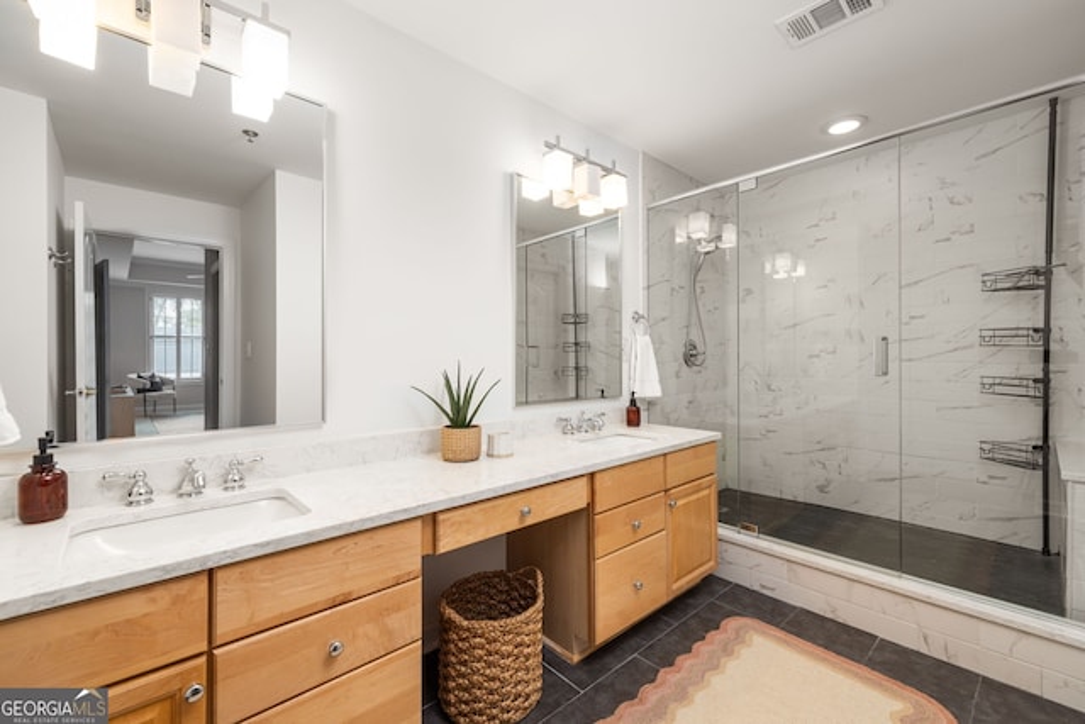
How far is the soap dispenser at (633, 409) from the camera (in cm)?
259.0
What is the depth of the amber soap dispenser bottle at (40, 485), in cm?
107.3
